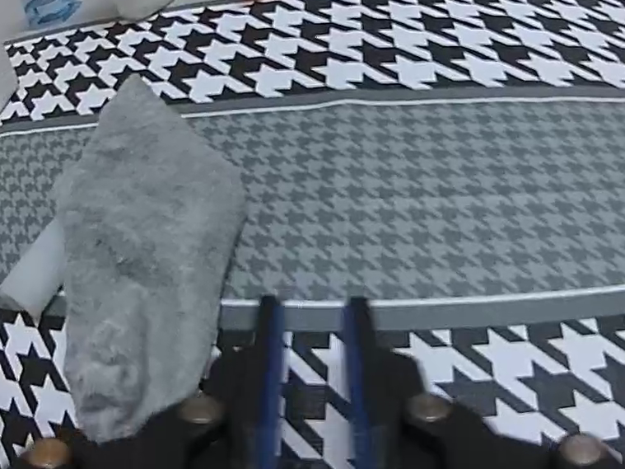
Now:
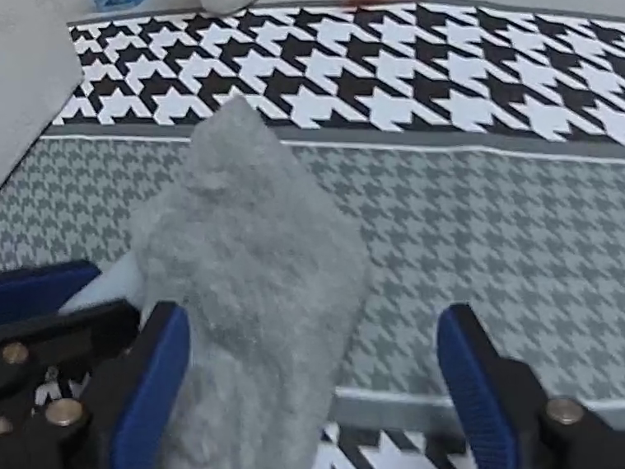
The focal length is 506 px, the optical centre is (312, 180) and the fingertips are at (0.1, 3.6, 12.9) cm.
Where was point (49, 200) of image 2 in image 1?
out of view
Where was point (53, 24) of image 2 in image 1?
out of view
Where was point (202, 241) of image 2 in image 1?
[108, 192]
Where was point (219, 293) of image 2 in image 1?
[123, 231]
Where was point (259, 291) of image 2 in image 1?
[155, 224]
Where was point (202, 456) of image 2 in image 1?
[109, 354]
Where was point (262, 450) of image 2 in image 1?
[166, 358]
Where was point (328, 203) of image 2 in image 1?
[211, 153]
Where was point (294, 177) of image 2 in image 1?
[177, 130]
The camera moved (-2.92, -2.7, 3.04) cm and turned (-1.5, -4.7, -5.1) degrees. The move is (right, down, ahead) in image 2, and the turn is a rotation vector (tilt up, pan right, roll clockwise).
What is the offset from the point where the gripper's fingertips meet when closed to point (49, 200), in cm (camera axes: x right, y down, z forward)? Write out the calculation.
Same point in image 1: out of view, so can't triangulate
Depth by eye ≈ 21.2 cm
Right of the camera ≈ -12.2 cm
Down from the camera ≈ 0.9 cm
Offset = (right, down, depth) - fingertips = (-12.2, 0.9, 21.2) - (0.1, 3.6, 12.9) = (-12.3, -2.7, 8.3) cm
Between the fingers? no
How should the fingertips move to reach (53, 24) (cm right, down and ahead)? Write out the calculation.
Same point in image 1: out of view, so can't triangulate
Depth by eye ≈ 24.3 cm
Right of the camera ≈ -14.3 cm
Down from the camera ≈ -8.6 cm
Offset = (right, down, depth) - fingertips = (-14.3, -8.6, 24.3) - (0.1, 3.6, 12.9) = (-14.4, -12.2, 11.4) cm
Between the fingers? no
